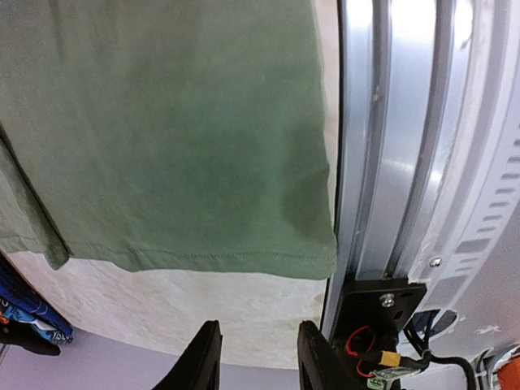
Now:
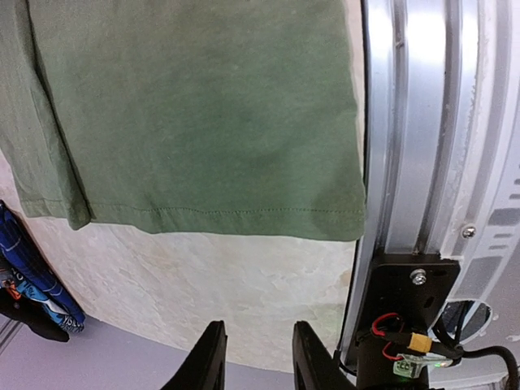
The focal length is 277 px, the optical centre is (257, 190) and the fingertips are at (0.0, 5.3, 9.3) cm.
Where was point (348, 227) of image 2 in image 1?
[320, 269]
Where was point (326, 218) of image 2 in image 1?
[298, 262]
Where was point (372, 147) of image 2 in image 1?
[344, 199]
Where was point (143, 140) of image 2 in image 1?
[112, 193]
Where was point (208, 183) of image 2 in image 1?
[181, 231]
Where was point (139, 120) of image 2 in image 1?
[105, 175]
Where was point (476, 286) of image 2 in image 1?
[443, 298]
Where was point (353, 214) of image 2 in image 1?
[324, 260]
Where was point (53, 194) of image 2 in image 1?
[27, 233]
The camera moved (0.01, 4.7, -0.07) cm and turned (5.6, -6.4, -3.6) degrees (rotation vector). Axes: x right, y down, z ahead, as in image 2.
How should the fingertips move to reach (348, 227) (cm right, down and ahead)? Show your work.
Match in image 1: (320, 269)
Lens distortion: small
Without the rotation = (320, 269) rotated by (-5.6, 6.4, 3.6) degrees = (350, 307)
Disparity in y = 307 - 227 = 80 px
Pixels from centre = 307 - 190 = 117 px
Depth = (focal length * move down - pixels from centre * move ahead) / disparity = (277 * 4.7 - 117 * (-0.07)) / 80 = (1301.9 - (-8.19)) / 80 = 1310.09 / 80 = 16.4 cm
Right of the camera: about 5.6 cm
Down from the camera: about 2.3 cm
From the fingertips = (right, down, depth) - fingertips = (5.6, 2.3, 16.4) - (0.0, 5.3, 9.3) = (5.6, -3.0, 7.1) cm
Between the fingers? no
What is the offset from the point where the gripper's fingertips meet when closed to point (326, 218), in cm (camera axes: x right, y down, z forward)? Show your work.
Match in image 1: (298, 262)
Lens distortion: small
Without the rotation = (298, 262) rotated by (-5.6, 6.4, 3.6) degrees = (326, 297)
Disparity in y = 297 - 218 = 79 px
Pixels from centre = 297 - 190 = 107 px
Depth = (focal length * move down - pixels from centre * move ahead) / disparity = (277 * 4.7 - 107 * (-0.07)) / 79 = (1301.9 - (-7.49)) / 79 = 1309.39 / 79 = 16.6 cm
Right of the camera = (x - centre x) * depth / focal length = (326 - 257) * 16.6 / 277 = 4.1 cm
Down from the camera = (y - centre y) * depth / focal length = (218 - 190) * 16.6 / 277 = 1.7 cm
From the fingertips = (right, down, depth) - fingertips = (4.1, 1.7, 16.6) - (0.0, 5.3, 9.3) = (4.1, -3.6, 7.3) cm
Between the fingers? no
